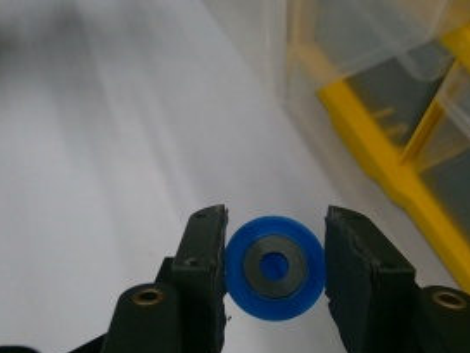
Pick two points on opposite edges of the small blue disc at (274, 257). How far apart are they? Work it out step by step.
Real size ≈ 2.4 cm
Opposite edges: (274, 217), (274, 319)
Size in the image = 319 − 217 = 102 px
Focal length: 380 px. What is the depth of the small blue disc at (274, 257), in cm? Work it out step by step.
Depth = focal length × real size ÷ size in the image = 380 × 2.4 ÷ 102 = 8.9 cm
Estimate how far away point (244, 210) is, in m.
0.254
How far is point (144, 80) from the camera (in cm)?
31.3
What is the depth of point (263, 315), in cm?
8.7
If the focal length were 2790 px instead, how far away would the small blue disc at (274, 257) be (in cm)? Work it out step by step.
Depth = focal length × real size ÷ size in the image = 2790 × 2.4 ÷ 102 = 65.6 cm
